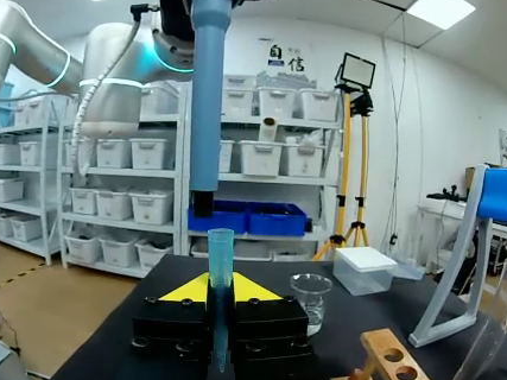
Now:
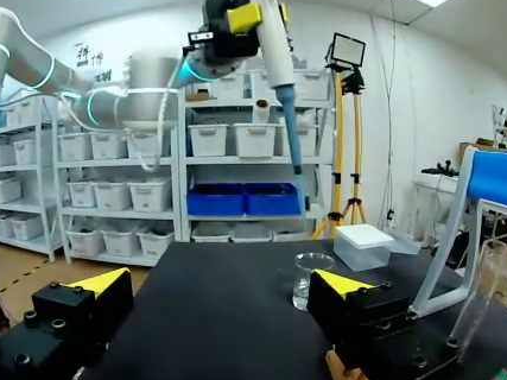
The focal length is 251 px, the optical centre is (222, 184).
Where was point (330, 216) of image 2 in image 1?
[332, 239]
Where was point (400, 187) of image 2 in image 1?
[405, 211]
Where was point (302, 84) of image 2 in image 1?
[310, 104]
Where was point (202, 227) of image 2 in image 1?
[202, 243]
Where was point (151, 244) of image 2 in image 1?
[149, 256]
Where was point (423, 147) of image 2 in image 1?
[429, 172]
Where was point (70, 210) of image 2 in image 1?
[70, 216]
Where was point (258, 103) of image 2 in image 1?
[265, 121]
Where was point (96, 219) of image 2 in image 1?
[96, 226]
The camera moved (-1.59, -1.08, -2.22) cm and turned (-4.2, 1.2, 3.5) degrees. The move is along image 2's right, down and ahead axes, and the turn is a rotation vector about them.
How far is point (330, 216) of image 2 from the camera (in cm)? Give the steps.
In image 1: (332, 239)
Lens distortion: too large to triangulate
Depth by eye ≈ 168.2 cm
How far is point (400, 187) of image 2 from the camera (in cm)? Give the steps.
In image 1: (405, 211)
Lens distortion: too large to triangulate
Depth by eye ≈ 223.2 cm
